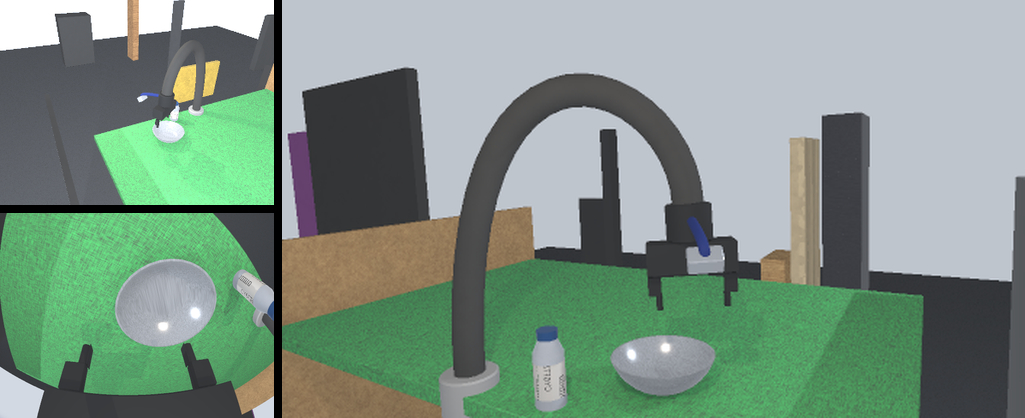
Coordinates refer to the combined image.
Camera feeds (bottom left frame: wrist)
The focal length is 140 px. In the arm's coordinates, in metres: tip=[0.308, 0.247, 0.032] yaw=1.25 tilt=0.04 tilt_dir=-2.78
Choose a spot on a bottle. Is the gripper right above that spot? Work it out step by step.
Bottle: at (256, 293)
Spot straight below the gripper: (135, 293)
Gap right in the image ≈ 0.191 m
Gap up in the image ≈ 0.043 m
Image right, in the arm's axes = (cos(yaw), sin(yaw)) = (cos(1.25), sin(1.25)) = (0.315, 0.949)
Image up, in the arm's axes = (-sin(yaw), cos(yaw)) = (-0.949, 0.315)
Move = gap right * image right + gap up * image up = 0.191 * (0.315, 0.949) + 0.043 * (-0.949, 0.315) = (0.019, 0.195) m
Target = tip + move = (0.308, 0.247) + (0.019, 0.195) = (0.327, 0.442) m
Distance to move = sqrt(0.019^2 + 0.195^2) = 0.196 m
Lined up (within 0.02 m)? 0.196 >= 0.02, so no
